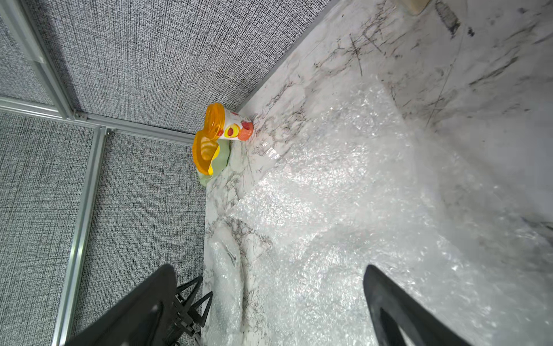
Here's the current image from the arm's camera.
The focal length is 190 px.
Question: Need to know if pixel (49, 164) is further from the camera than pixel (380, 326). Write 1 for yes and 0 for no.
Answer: 1

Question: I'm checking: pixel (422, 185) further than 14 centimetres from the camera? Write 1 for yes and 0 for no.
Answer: 1

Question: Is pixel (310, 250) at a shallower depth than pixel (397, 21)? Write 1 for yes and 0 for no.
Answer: 0

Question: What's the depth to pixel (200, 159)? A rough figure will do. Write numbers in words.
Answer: sixty-five centimetres

